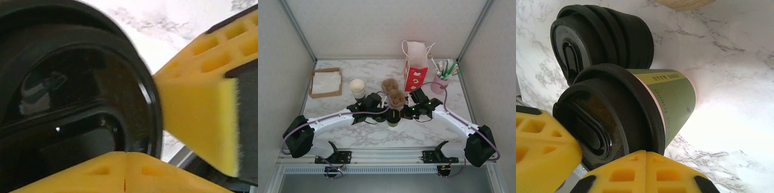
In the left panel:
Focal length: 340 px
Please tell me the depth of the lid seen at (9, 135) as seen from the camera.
approx. 7.9 cm
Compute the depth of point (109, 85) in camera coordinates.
approx. 10.4 cm
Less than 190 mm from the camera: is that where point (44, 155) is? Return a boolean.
true
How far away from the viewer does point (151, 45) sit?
approx. 30.1 cm
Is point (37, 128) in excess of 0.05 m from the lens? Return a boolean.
true
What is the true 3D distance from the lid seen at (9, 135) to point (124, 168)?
approx. 2.8 cm
